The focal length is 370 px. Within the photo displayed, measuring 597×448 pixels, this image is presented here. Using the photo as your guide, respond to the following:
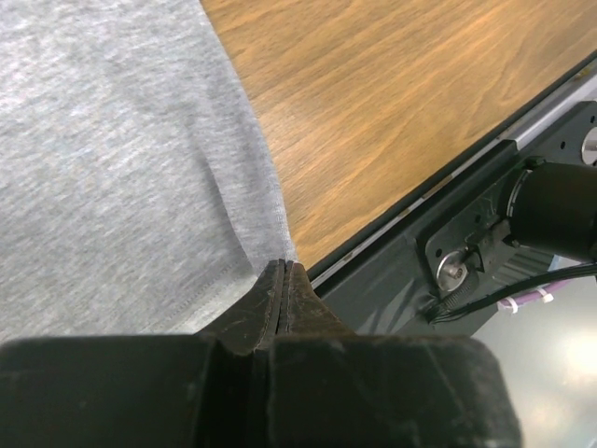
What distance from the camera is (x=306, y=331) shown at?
7.8cm

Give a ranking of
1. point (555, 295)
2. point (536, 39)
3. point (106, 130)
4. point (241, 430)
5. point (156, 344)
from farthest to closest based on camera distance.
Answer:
1. point (555, 295)
2. point (536, 39)
3. point (106, 130)
4. point (241, 430)
5. point (156, 344)

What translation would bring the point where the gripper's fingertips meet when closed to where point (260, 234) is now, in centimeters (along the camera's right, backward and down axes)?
(-1.3, -2.6, -1.4)

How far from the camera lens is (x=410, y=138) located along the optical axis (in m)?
0.21

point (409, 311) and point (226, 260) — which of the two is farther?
point (409, 311)

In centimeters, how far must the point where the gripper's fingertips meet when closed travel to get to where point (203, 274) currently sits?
4.7

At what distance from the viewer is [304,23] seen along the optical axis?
16.6 centimetres

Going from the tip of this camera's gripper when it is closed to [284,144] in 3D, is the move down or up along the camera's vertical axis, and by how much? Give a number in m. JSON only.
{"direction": "up", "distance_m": 0.057}

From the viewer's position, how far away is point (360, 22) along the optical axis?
0.18m

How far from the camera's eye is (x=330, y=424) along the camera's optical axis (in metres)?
0.03

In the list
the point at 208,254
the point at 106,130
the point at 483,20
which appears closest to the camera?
the point at 106,130

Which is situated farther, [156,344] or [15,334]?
[15,334]

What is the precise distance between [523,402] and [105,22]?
18.37 inches

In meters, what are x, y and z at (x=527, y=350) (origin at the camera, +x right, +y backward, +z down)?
(0.219, -0.350, 0.117)

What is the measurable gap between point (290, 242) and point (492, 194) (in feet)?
0.52

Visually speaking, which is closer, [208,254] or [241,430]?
[241,430]

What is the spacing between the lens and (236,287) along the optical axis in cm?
18.3

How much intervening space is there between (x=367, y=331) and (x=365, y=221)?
0.08 metres

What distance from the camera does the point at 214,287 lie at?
177 mm

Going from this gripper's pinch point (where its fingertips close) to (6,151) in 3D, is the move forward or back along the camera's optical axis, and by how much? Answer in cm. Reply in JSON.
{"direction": "back", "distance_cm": 2.3}

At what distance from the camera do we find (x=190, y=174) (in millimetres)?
158

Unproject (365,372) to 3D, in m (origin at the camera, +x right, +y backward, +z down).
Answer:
(0.006, -0.032, 0.013)

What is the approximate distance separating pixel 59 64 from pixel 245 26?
73mm

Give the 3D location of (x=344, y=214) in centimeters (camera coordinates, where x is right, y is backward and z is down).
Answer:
(2.4, -20.5, -0.8)

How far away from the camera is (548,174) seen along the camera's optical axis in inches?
9.53

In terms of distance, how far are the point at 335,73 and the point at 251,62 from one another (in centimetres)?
4.4

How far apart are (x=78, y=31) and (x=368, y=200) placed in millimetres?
154
